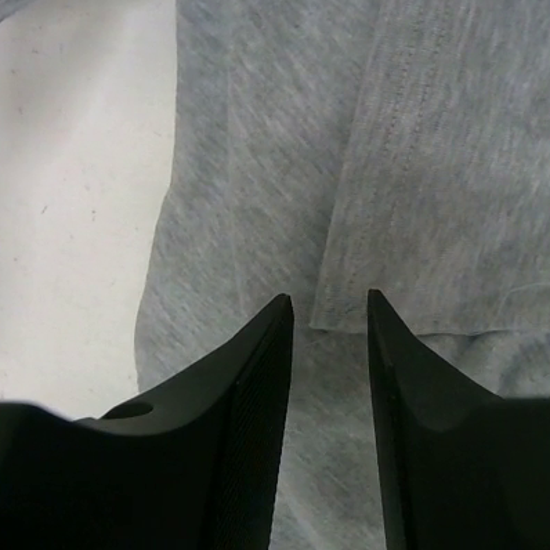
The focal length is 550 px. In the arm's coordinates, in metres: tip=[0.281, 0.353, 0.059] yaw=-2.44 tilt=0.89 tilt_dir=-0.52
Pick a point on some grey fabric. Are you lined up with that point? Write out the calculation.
Grey fabric: at (507, 125)
Spot straight below the gripper: (344, 298)
Gap right in the image ≈ 0.043 m
Gap up in the image ≈ 0.050 m
Image right, in the arm's axes = (cos(yaw), sin(yaw)) = (cos(-2.44), sin(-2.44)) = (-0.764, -0.645)
Image up, in the arm's axes = (-sin(yaw), cos(yaw)) = (0.645, -0.764)
Move = gap right × image right + gap up × image up = 0.043 × (-0.764, -0.645) + 0.050 × (0.645, -0.764) = (-0.001, -0.066) m
Target = tip + move = (0.281, 0.353) + (-0.001, -0.066) = (0.280, 0.287) m
Distance to move = √((-0.001)² + (-0.066)²) = 0.066 m
Lined up (within 0.02 m)? 0.066 ≥ 0.02, so no
